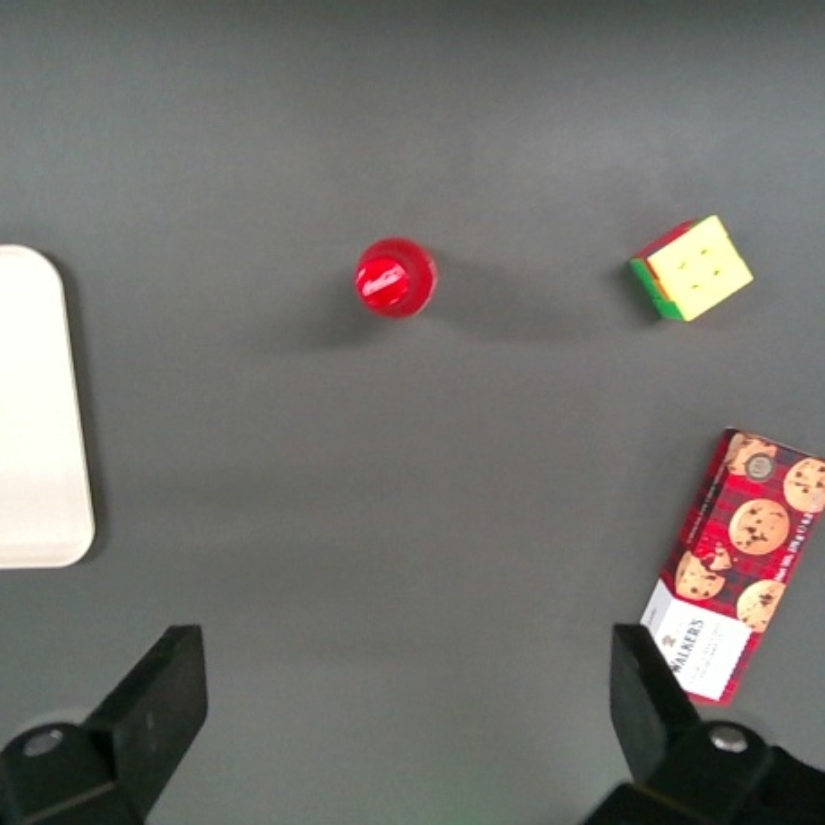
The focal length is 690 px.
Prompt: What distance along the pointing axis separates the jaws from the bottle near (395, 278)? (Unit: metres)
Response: 0.232 m

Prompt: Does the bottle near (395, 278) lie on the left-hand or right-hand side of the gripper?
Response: Left

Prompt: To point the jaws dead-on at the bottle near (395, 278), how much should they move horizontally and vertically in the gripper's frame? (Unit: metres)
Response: 0.018 m left / 0.090 m up

